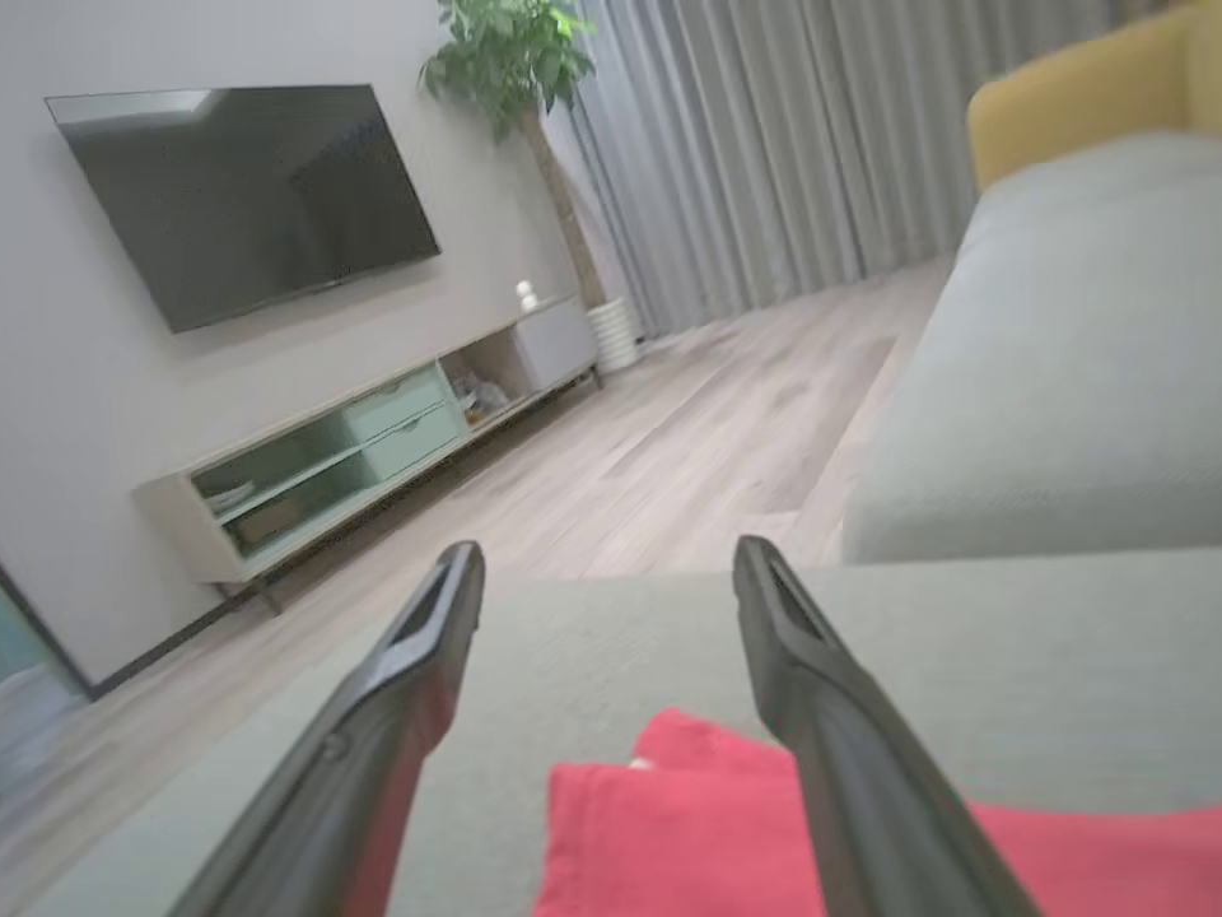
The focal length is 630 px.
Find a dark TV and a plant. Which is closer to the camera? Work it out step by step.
Dark TV: at (250, 182), depth ~ 211.6 cm
Plant: at (511, 65), depth ~ 285.2 cm
Compare the depths: 211.6 < 285.2
Answer: dark TV
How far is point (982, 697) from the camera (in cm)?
24.7
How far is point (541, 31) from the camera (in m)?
2.808
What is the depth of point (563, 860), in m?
0.216
